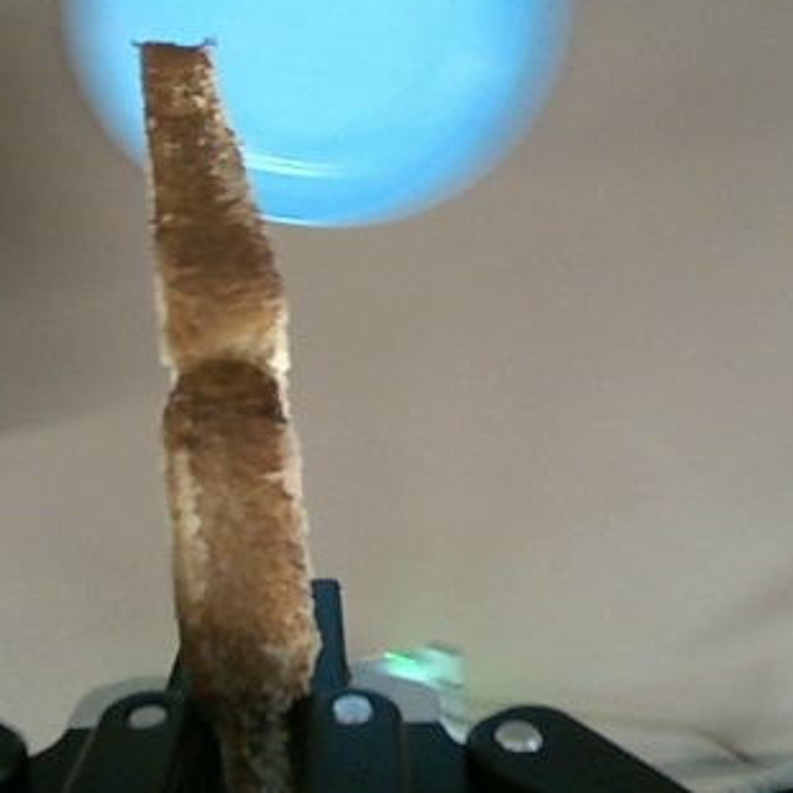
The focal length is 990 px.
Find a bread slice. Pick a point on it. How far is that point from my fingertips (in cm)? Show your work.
Where the fingertips would meet: pixel (273, 636), depth ≈ 16.4 cm
Bread slice: pixel (251, 645), depth ≈ 11.7 cm
Ahead = object depth − fingertip depth = 11.7 − 16.4 = -4.7 cm
Right of the fingertips ≈ 0.0 cm
Down from the fingertips ≈ -1.7 cm
Straight-line distance = √(ahead² + right² + down²) = √((-4.7)² + 0.0² + (-1.7)²) = 5.0 cm
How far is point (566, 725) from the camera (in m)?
0.113
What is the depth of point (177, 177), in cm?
14.5
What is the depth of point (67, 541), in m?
0.585
